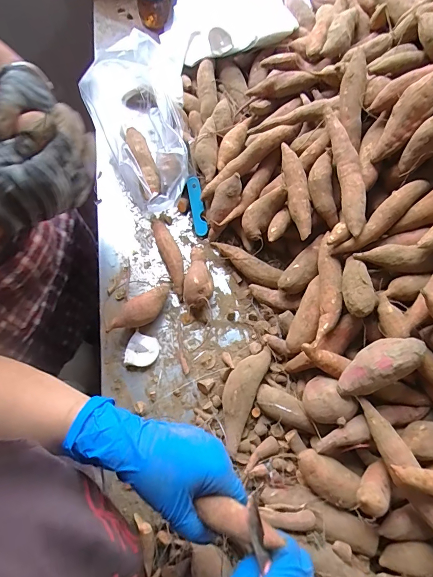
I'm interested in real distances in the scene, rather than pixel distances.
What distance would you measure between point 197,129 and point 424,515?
1.914ft

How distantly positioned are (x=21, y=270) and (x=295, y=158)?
40.1cm

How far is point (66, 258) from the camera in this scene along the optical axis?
637 millimetres

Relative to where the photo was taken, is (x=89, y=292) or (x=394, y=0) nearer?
(x=394, y=0)

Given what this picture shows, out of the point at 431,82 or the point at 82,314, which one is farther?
the point at 82,314

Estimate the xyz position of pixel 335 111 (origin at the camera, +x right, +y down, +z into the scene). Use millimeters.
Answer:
(166, -247, 501)

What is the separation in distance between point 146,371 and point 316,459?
0.238 metres

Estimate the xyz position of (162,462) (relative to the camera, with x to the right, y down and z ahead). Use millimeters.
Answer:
(-42, 136, 281)

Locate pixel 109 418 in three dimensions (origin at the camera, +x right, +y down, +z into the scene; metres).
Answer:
(-0.089, 0.108, 0.297)

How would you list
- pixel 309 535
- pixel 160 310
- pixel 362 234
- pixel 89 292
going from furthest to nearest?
pixel 89 292 > pixel 160 310 > pixel 362 234 > pixel 309 535

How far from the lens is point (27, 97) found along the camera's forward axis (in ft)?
1.218

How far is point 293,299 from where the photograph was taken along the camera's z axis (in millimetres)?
496

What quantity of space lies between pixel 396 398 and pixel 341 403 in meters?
0.076

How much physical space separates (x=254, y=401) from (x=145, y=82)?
0.550 m

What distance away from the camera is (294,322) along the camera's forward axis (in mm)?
465

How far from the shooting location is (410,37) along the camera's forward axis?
1.665 ft

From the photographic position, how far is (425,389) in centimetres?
42.1

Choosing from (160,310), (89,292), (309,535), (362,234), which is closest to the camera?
(309,535)

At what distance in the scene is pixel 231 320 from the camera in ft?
1.693

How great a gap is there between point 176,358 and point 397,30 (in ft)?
1.864

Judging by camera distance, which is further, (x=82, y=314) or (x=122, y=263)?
(x=82, y=314)

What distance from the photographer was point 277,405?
43.4 cm

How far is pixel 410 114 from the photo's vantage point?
0.420m
